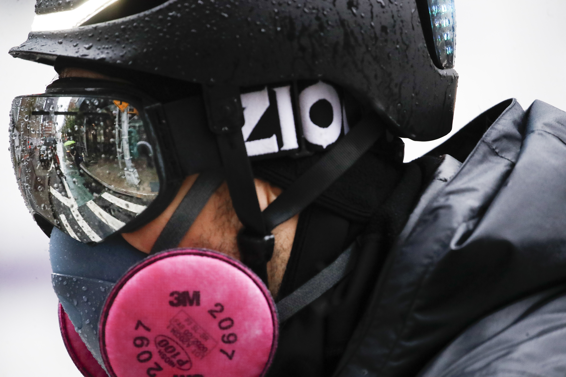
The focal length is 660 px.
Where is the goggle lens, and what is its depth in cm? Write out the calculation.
Pixel: (83, 162)
Edges: (14, 100), (140, 213)
Apparent size = √((140 - 14)² + (213 - 100)²) = 169 px
Real size ≈ 8.8 cm
Depth = focal length · real size / apparent size = 660 · 8.8 / 169 = 34.4 cm
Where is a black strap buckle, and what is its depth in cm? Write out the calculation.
Pixel: (256, 251)
Edges: (244, 228), (266, 284)
Apparent size = √((266 - 244)² + (284 - 228)²) = 60 px
Real size ≈ 3.1 cm
Depth = focal length · real size / apparent size = 660 · 3.1 / 60 = 34.1 cm
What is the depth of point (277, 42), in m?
0.32
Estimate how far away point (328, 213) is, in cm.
35.1
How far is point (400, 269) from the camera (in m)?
0.33
